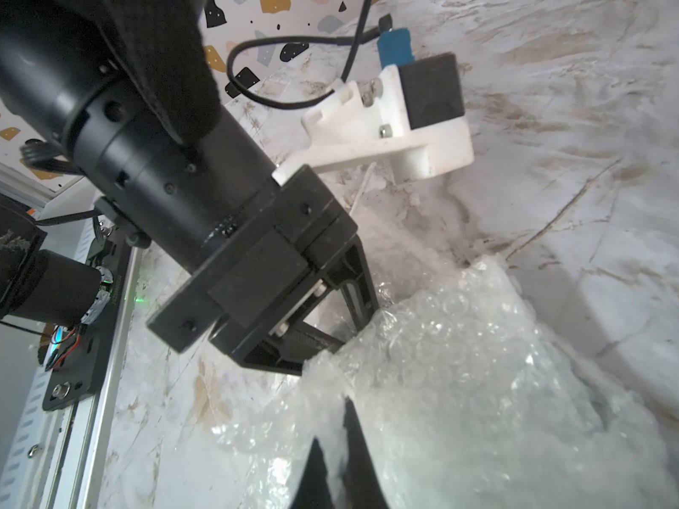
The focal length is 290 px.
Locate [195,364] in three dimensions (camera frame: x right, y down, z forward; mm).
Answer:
(-118, 84, 234)

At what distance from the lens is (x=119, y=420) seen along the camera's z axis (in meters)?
0.242

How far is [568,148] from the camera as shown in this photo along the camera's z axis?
0.183 m

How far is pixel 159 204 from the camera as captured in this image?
9.5 centimetres

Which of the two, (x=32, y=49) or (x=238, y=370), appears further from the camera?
(x=238, y=370)

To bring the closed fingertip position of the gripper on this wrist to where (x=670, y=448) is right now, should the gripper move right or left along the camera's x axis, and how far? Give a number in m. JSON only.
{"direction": "right", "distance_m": 0.133}

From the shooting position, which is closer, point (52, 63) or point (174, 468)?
point (52, 63)

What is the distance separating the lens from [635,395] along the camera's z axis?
0.124 m

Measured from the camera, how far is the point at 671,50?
182 mm

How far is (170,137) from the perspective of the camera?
0.304ft

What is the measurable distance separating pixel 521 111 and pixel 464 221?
0.303ft

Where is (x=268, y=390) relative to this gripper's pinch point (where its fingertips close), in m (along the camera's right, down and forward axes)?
(-0.050, 0.037, 0.103)

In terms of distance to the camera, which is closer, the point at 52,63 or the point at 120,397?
the point at 52,63

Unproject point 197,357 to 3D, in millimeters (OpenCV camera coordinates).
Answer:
(-117, 79, 236)

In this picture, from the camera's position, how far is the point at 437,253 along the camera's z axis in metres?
0.189

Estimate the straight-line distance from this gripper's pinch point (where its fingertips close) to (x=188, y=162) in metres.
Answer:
0.093

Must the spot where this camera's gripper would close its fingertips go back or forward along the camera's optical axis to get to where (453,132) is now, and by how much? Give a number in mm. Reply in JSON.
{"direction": "forward", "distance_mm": 26}

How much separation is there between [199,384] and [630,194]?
306mm

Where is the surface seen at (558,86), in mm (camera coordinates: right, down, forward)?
(157, -113, 205)

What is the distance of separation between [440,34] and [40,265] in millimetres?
434

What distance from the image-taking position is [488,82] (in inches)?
9.13

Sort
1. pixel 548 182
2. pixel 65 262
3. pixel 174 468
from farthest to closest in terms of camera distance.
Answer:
pixel 65 262, pixel 174 468, pixel 548 182

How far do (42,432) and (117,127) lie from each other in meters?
0.341

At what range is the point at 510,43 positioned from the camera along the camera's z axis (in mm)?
240

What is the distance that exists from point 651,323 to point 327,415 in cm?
15.7

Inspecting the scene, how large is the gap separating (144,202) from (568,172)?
0.225 metres

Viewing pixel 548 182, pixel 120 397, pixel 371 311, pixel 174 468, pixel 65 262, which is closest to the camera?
pixel 371 311
